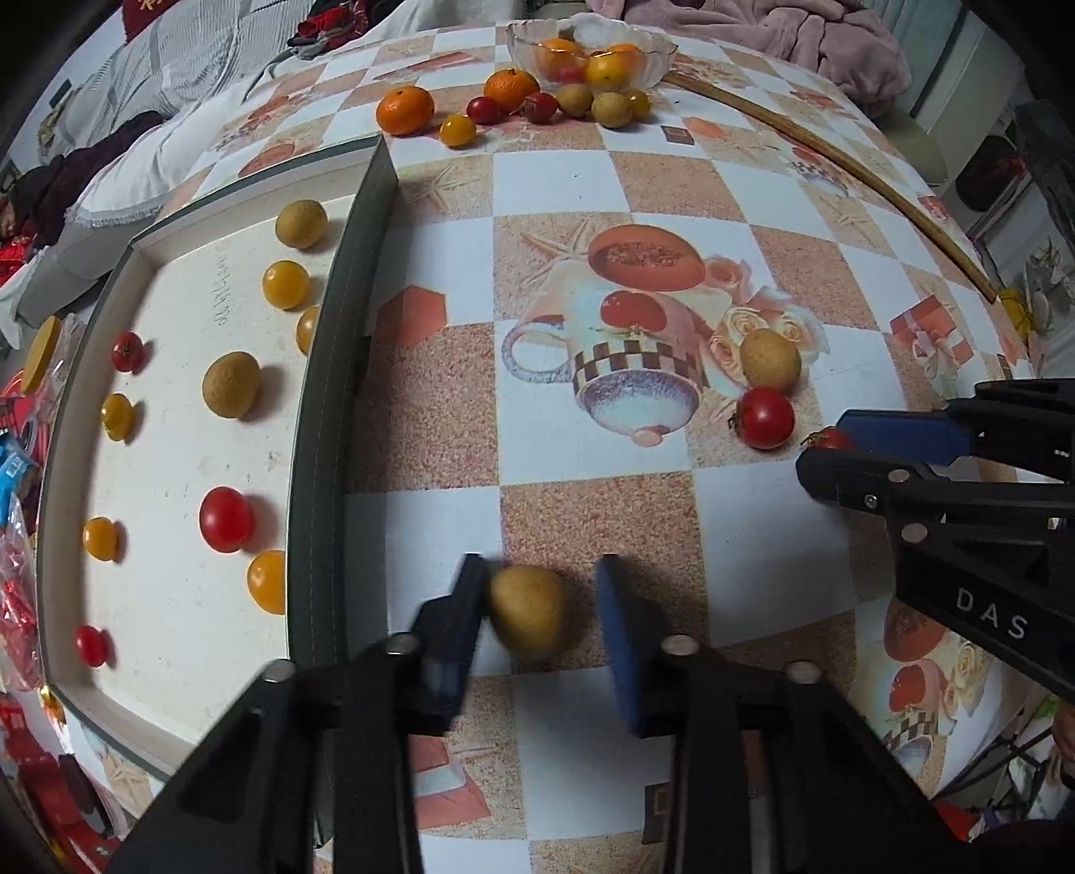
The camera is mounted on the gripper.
Judging by the image, which way, down or up, should the brown fruit seen at 527,608 go to reach the tray seen at 322,430?
Answer: up
Seen in the photo, is the brown fruit seen at 527,608 positioned left or right of the tray seen at 322,430?
Answer: right
Is the brown fruit seen at 527,608 too big across to fit between gripper fingers set to 4.6 centimetres? Answer yes or no.
Answer: no
